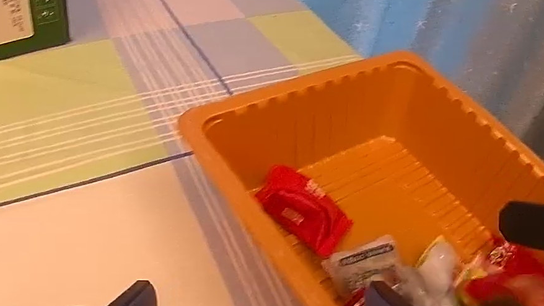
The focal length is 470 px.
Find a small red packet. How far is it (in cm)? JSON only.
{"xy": [290, 197], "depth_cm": 29.2}
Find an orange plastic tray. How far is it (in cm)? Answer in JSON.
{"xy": [414, 161], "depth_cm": 36.9}
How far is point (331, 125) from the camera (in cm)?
34.0
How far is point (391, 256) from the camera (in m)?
0.274
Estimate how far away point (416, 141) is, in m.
0.366
